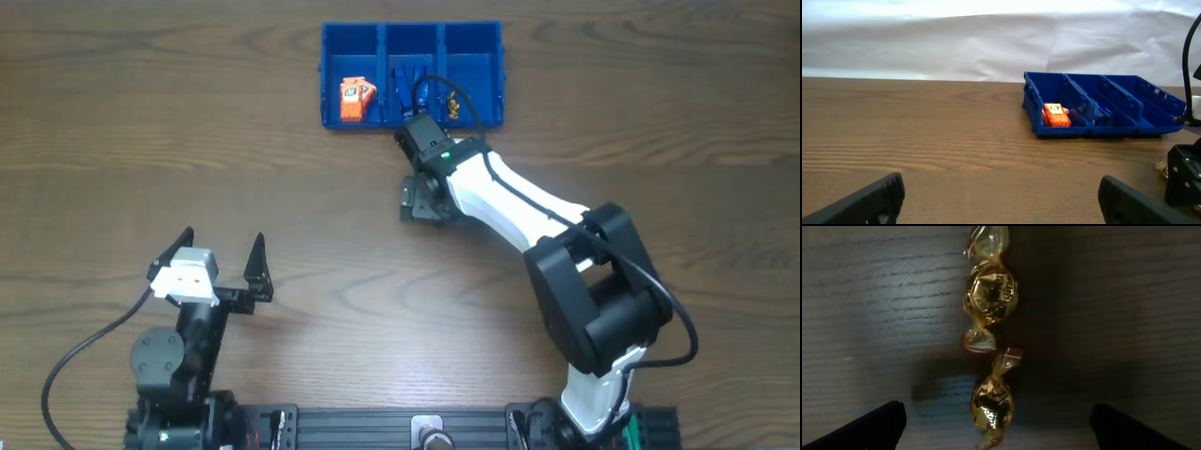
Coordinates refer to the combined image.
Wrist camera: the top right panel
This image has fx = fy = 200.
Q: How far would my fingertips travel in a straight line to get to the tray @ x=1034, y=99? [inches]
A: Close to 13.0 in.
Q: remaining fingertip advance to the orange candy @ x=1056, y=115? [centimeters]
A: 28.4 cm along the approach axis.
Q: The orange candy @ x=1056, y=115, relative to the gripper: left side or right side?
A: For the orange candy @ x=1056, y=115, it's right.
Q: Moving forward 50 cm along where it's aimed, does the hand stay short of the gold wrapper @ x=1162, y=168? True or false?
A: False
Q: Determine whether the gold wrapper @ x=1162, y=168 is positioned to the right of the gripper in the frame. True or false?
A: True
